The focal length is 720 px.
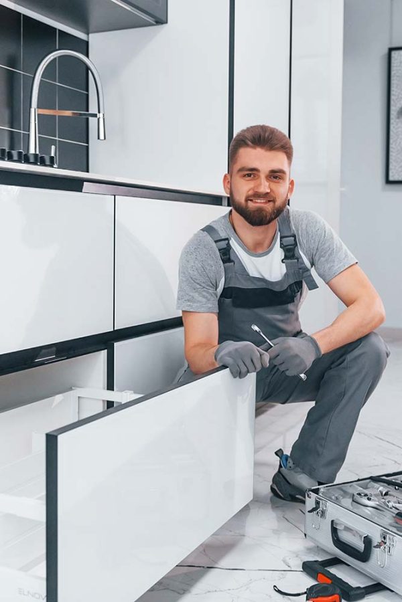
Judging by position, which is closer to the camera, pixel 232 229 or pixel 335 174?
pixel 232 229

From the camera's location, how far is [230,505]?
143 centimetres

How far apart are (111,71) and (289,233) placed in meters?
1.01

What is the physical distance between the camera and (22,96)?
2.21m

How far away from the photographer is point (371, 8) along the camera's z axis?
4.60 meters

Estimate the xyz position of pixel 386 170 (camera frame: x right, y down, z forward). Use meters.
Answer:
(1.19, -0.83, 4.62)

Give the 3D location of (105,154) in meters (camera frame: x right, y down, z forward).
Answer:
(-0.33, -0.50, 2.47)

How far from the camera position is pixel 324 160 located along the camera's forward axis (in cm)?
301

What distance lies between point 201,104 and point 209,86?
0.20 ft

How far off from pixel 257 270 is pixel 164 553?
803mm

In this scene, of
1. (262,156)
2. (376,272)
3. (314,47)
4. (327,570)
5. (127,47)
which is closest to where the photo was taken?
(327,570)

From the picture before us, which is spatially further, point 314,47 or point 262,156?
point 314,47

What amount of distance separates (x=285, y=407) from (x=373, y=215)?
2276mm

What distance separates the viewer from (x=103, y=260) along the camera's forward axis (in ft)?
5.45

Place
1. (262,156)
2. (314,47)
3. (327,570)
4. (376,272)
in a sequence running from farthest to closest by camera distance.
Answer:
(376,272) > (314,47) > (262,156) > (327,570)

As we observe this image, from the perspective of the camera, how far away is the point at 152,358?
1.85m

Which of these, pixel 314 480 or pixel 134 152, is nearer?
pixel 314 480

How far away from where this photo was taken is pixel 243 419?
1.46m

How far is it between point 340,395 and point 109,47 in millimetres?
1458

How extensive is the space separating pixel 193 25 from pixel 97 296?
1114 mm

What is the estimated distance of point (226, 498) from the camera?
4.64 feet

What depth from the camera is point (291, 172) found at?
2881mm

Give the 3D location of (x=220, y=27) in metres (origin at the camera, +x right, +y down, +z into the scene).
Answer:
(0.06, -0.87, 2.29)
